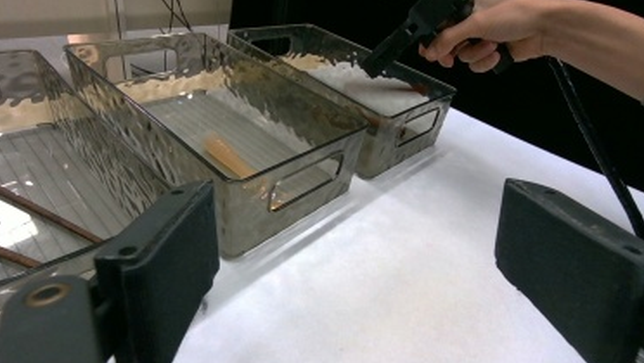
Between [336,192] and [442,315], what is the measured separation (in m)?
0.14

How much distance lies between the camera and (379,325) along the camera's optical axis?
259 mm

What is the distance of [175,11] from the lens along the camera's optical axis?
1521mm

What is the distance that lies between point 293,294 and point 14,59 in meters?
0.31

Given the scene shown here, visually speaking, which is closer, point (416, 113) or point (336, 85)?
point (416, 113)

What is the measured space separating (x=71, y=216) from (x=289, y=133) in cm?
21.3

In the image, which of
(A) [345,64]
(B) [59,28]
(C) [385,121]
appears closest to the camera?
(C) [385,121]

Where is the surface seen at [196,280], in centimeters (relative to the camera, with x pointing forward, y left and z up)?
(8.9, 2.9, -2.3)

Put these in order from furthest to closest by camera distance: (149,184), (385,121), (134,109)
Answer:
(385,121) > (134,109) > (149,184)

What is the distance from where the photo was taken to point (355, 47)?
1.735 feet

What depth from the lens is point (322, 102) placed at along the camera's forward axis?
1.183 feet

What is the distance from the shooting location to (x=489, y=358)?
252 millimetres

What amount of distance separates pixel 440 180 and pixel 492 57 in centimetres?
14.1

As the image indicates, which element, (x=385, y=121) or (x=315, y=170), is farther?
(x=315, y=170)

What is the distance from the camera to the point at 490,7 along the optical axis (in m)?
0.36

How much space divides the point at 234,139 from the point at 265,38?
18.7 centimetres

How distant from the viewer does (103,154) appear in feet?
0.94

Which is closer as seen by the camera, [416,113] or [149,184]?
[149,184]

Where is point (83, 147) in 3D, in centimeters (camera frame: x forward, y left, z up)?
(32.0, 20.2, 2.9)

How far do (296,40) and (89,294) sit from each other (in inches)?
21.62

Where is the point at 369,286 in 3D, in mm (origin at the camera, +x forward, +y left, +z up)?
(286, -36, -79)

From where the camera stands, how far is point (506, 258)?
93 millimetres

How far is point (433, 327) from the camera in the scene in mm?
266
